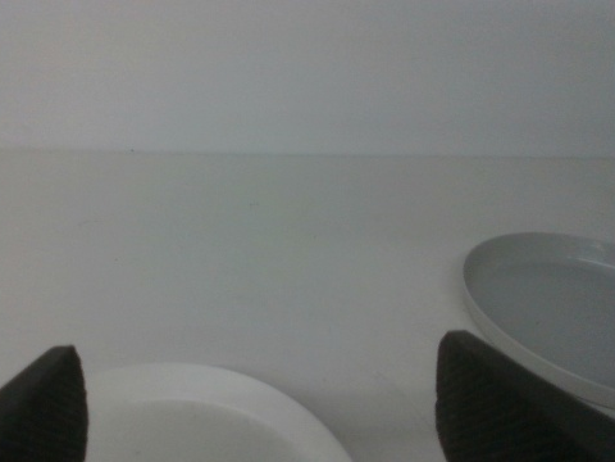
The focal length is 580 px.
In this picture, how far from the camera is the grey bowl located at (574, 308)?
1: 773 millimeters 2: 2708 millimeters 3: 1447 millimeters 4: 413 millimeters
4
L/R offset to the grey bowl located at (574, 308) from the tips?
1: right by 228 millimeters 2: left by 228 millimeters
1
